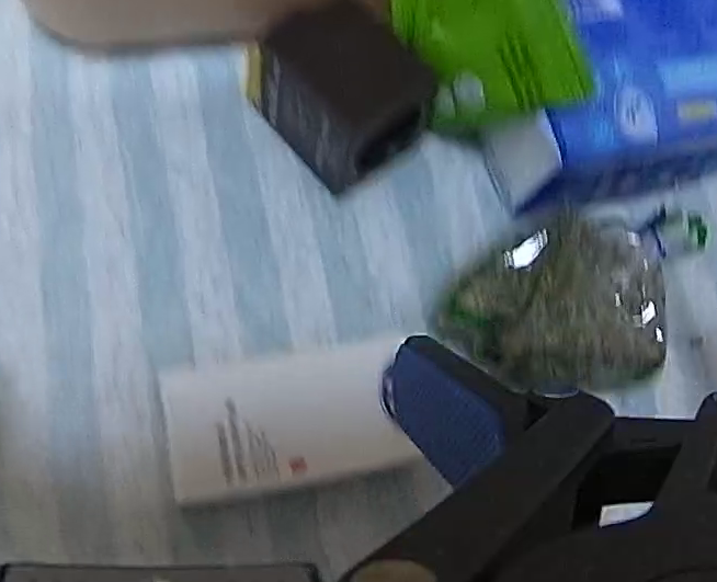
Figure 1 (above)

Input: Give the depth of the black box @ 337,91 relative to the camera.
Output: 203 mm
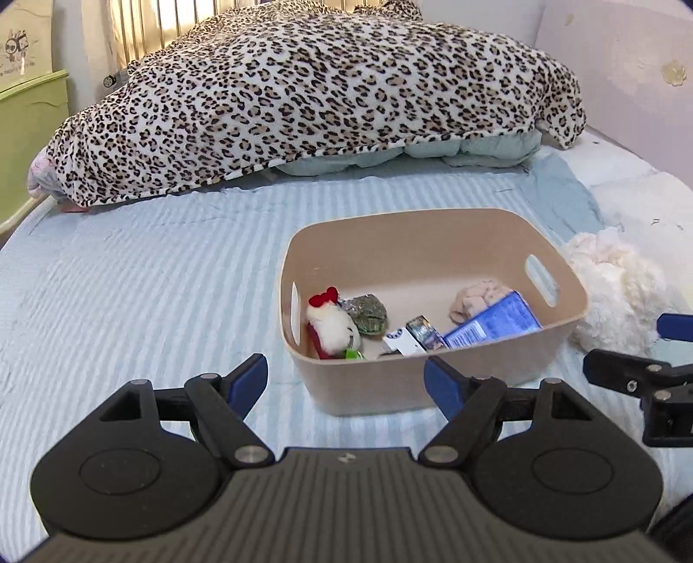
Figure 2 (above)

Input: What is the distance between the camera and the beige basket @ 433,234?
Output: 405 mm
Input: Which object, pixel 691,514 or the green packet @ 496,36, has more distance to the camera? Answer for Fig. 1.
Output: The green packet @ 496,36
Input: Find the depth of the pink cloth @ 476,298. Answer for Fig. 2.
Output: 359 mm
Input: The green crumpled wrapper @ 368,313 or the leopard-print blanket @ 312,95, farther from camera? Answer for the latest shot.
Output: The leopard-print blanket
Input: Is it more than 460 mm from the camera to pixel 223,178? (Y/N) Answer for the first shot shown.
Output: N
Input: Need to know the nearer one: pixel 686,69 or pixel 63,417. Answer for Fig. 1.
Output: Pixel 63,417
